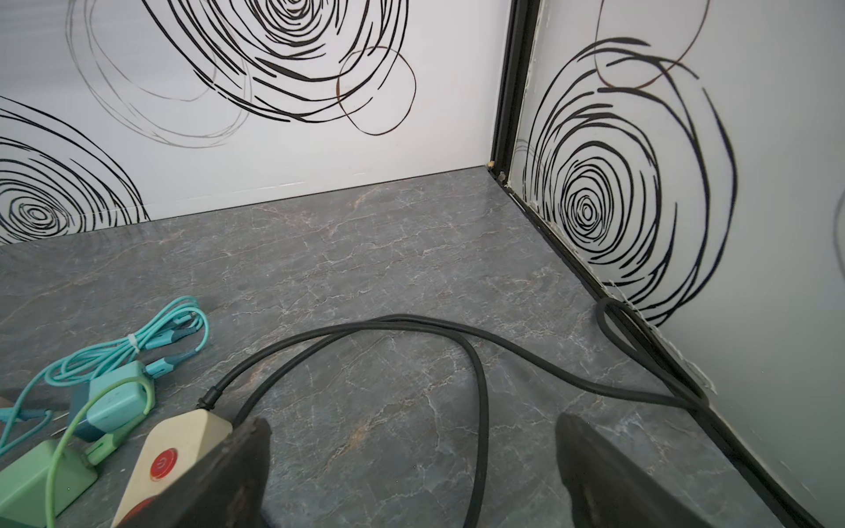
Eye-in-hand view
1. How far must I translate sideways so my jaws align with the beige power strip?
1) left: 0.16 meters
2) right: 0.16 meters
1
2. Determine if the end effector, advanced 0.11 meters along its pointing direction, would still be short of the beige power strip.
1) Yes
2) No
2
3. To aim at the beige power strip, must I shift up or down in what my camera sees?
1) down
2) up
1
